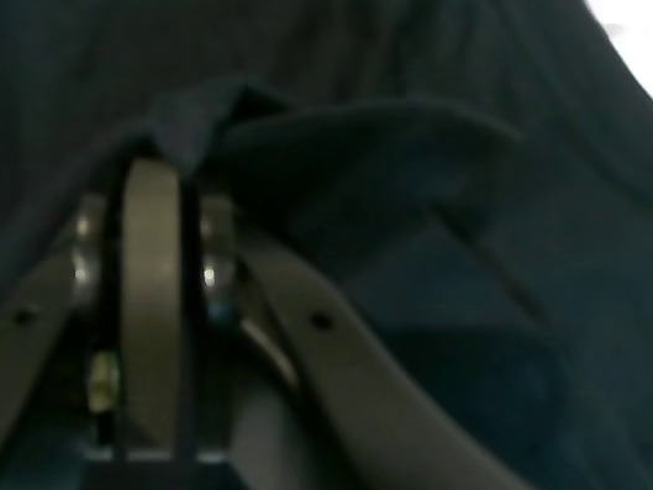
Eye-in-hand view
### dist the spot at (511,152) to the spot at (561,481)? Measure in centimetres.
It's about 8 cm.

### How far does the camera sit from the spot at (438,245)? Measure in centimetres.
That's 17 cm.

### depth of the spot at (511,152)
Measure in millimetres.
The camera is 183 mm from the spot at (511,152).

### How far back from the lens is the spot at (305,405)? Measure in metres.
Roughly 0.07 m from the viewpoint.

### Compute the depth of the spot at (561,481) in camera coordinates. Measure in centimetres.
It's roughly 18 cm from the lens.

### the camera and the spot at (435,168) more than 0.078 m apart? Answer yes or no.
Yes.

